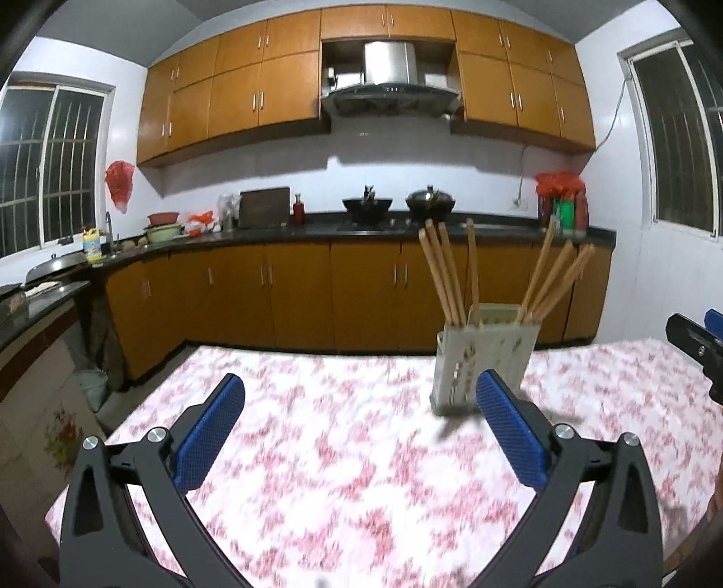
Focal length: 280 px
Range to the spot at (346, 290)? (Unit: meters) Roughly 1.551 meters
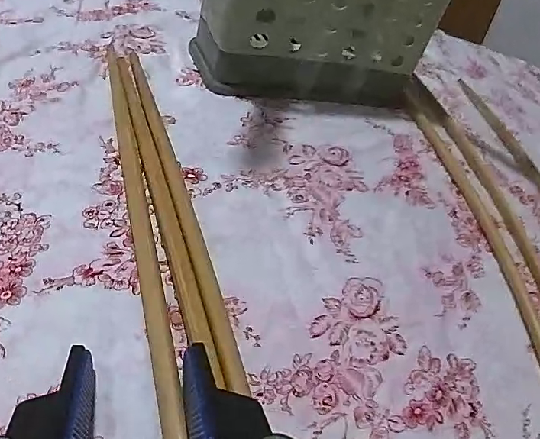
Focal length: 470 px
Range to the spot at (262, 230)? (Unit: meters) Roughly 0.177 meters
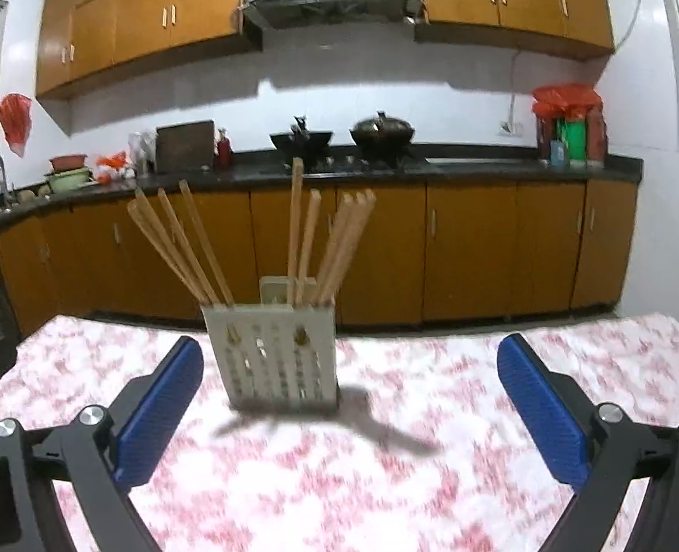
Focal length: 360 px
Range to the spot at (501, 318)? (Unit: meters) Roughly 1.675 meters
